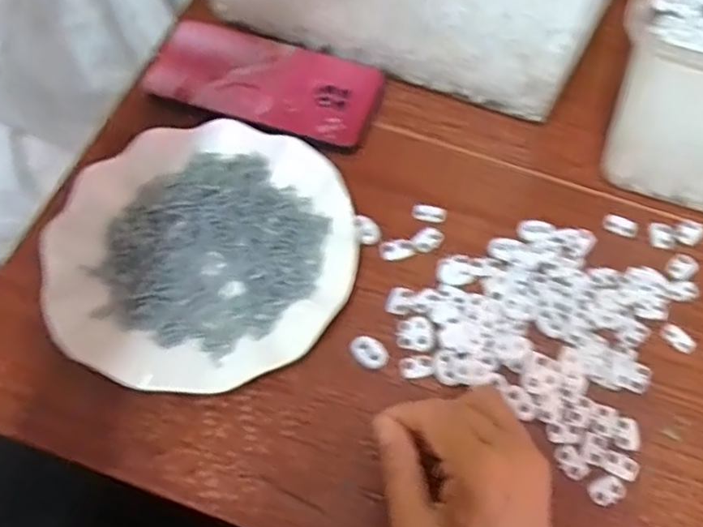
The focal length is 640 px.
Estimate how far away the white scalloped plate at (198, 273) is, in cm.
40.3
